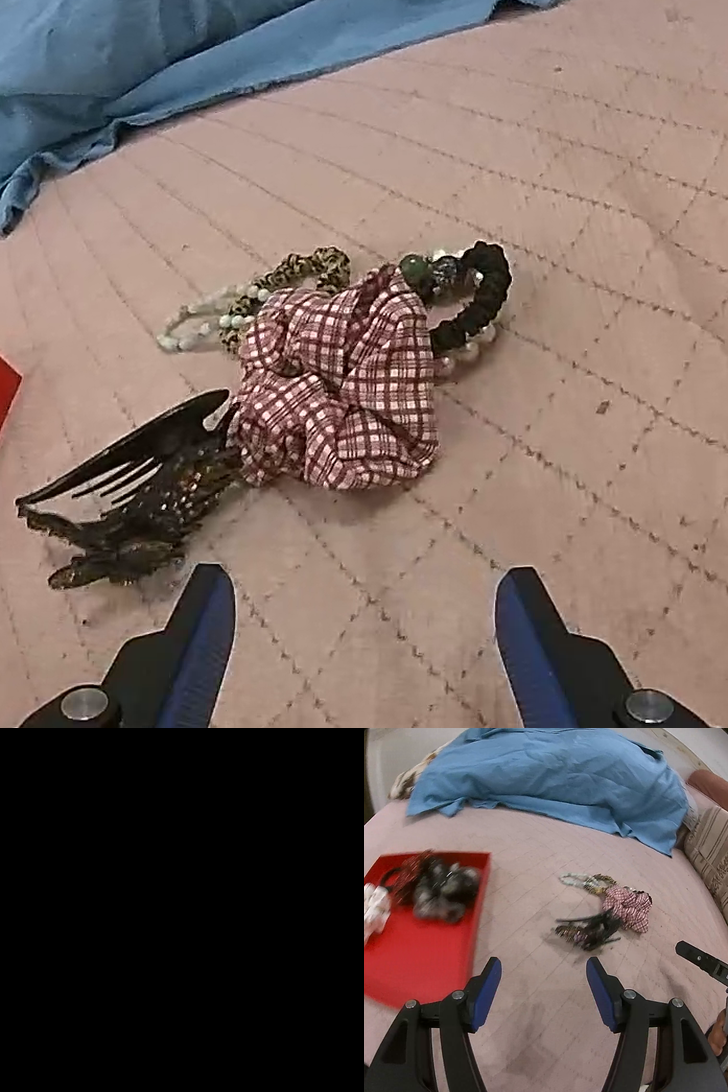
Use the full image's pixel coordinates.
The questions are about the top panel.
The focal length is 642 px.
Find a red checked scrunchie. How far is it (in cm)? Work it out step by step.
Position in the image: (344, 393)
Opposite edges: (326, 293), (336, 490)
Apparent span = √((336 - 326)² + (490 - 293)²) = 197 px
Physical span ≈ 6.6 cm
Depth = focal length × physical span / apparent span = 642 × 6.6 / 197 = 21.5 cm
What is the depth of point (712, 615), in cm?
13.9
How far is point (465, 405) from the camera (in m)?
0.213
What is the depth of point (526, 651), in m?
0.095
